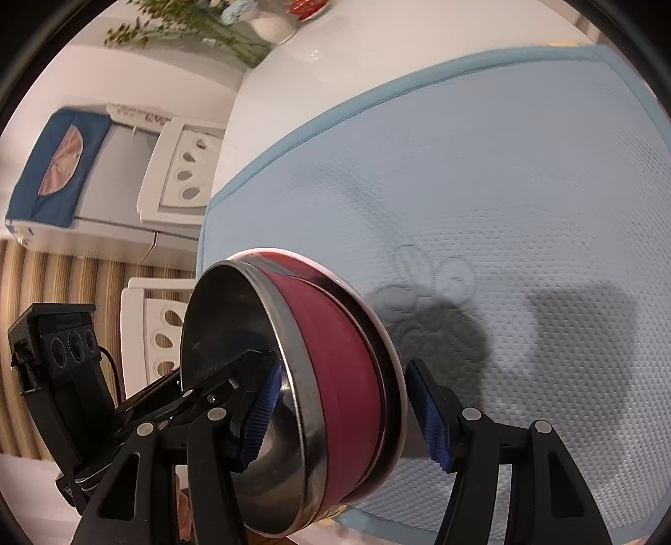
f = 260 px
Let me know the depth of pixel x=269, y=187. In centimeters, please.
29.2
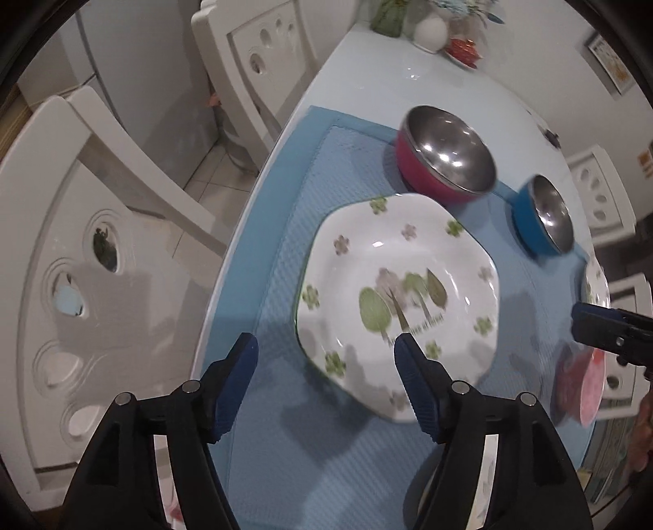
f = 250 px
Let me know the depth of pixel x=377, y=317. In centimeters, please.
17.9
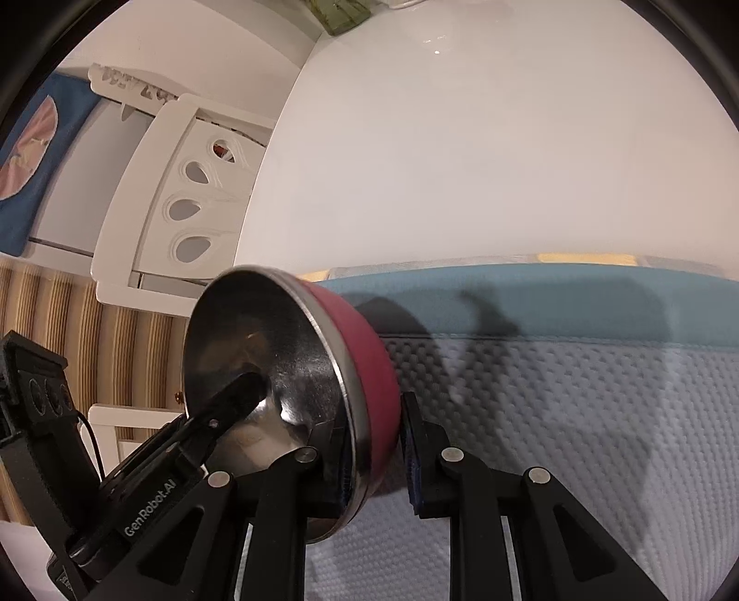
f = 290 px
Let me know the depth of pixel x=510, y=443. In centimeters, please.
9.7
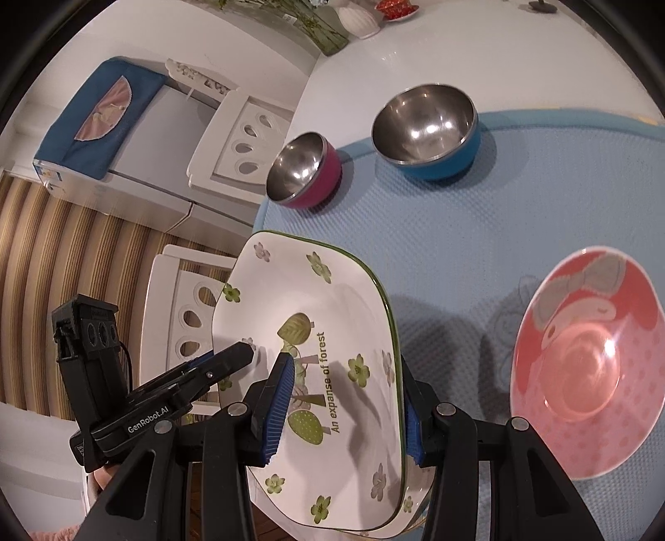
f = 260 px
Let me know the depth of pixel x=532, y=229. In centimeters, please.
15.0
